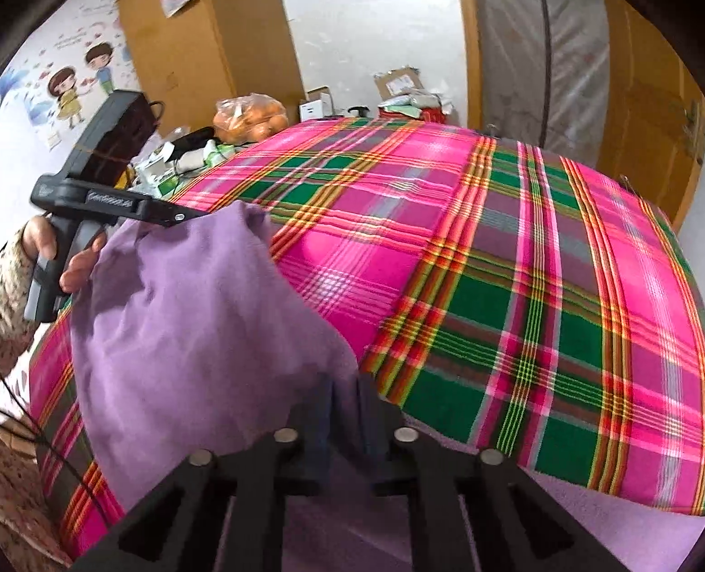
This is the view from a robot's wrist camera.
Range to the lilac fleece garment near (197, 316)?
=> 15.0 centimeters
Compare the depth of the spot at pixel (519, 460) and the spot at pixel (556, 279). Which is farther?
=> The spot at pixel (556, 279)
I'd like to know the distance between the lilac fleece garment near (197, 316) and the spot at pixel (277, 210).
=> 15.4 centimeters
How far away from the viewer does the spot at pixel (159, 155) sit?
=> 81.2 centimeters
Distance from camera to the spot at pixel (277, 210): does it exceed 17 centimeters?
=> Yes
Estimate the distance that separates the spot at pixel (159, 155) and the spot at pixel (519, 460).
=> 125.3 centimeters
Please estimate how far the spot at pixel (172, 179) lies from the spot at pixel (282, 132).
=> 56.3 centimeters
